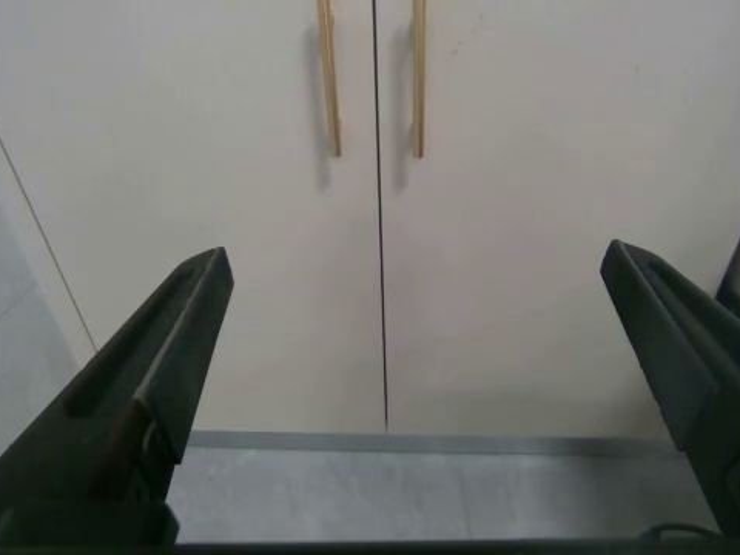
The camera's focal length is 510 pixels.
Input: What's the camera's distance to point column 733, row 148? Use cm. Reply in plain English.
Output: Point column 733, row 148 sits 47.9 centimetres from the camera.
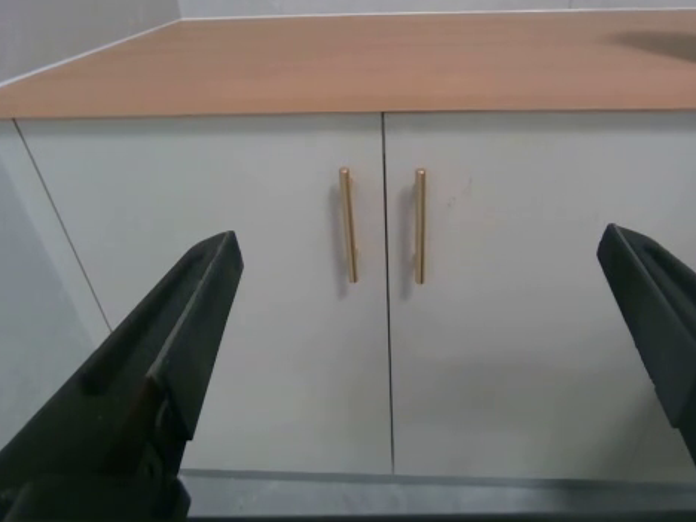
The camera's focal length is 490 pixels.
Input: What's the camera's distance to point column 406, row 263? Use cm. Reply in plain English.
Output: Point column 406, row 263 sits 58.3 centimetres from the camera.
